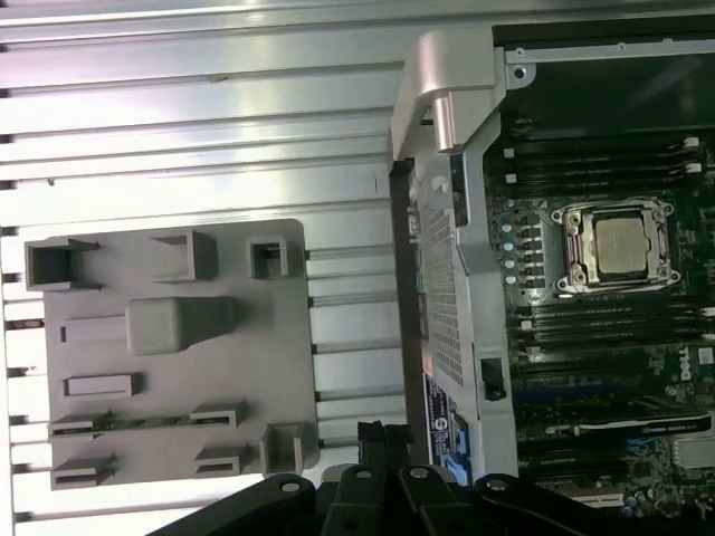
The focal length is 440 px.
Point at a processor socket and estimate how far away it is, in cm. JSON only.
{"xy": [617, 239], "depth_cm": 35.3}
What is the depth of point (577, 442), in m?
0.350
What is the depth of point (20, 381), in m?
0.367
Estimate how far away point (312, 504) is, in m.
0.109
